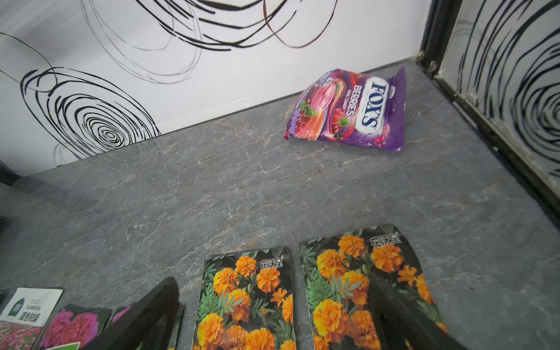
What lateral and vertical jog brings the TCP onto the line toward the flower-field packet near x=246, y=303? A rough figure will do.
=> Left 0.03 metres, down 0.12 metres.
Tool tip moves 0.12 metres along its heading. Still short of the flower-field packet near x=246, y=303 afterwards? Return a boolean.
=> False
